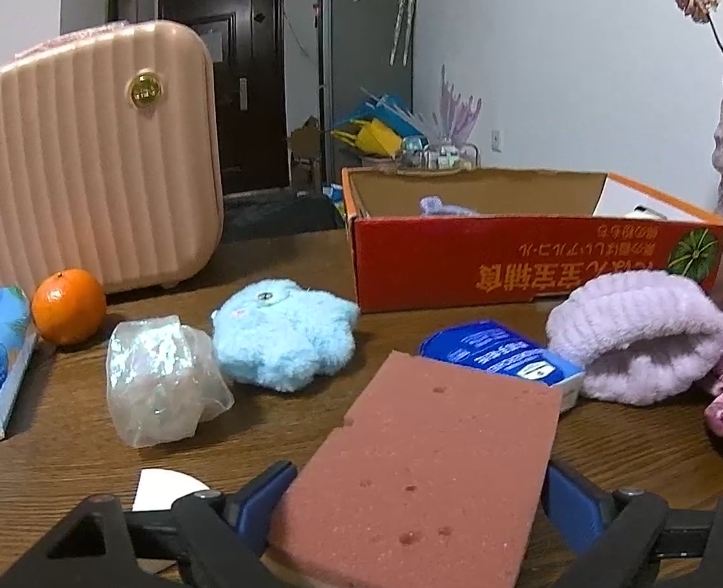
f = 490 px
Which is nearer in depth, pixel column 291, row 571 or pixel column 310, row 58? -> Pixel column 291, row 571.
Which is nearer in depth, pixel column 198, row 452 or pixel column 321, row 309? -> Pixel column 198, row 452.
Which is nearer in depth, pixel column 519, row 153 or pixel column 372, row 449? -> Pixel column 372, row 449.
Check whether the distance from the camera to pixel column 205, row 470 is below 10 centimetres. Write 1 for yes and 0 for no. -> 0
